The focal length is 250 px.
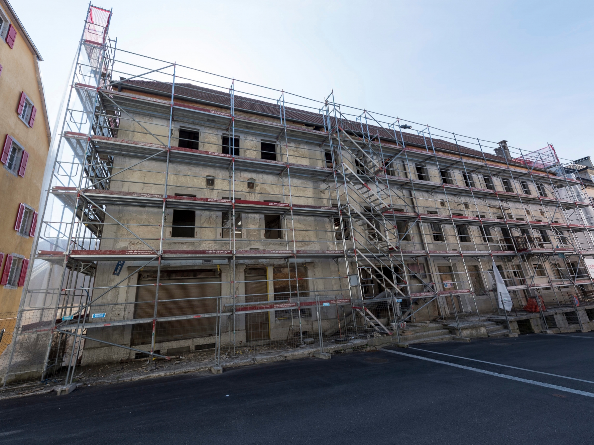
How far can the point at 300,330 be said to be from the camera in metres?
11.0

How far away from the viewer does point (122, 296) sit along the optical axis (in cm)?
916

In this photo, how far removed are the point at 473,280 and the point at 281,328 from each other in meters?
13.4

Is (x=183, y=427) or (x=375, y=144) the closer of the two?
(x=183, y=427)

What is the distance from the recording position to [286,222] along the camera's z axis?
1261 cm

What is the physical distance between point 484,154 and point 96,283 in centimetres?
3009

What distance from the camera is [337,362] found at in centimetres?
822

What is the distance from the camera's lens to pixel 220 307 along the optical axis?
10.0m

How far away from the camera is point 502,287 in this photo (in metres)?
13.7

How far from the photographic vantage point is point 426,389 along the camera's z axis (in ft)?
18.7

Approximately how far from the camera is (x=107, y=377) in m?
7.02

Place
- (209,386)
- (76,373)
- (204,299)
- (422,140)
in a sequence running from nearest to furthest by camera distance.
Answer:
(209,386), (76,373), (204,299), (422,140)

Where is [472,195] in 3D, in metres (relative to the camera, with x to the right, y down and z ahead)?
(11.58, -1.84, 17.68)

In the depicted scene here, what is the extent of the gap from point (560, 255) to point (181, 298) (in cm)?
2400

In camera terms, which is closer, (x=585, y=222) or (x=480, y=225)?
(x=480, y=225)

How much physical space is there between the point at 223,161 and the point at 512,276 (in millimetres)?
19479

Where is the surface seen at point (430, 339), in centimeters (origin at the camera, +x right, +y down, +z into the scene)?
(558, 494, 1113)

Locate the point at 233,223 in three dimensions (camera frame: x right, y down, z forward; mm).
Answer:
(-2518, 18, 9885)

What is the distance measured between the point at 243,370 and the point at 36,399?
16.0ft

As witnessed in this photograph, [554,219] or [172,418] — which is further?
[554,219]

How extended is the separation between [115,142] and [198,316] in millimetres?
7182

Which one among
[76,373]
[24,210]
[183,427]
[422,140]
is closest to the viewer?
[183,427]

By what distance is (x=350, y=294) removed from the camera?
10822 mm
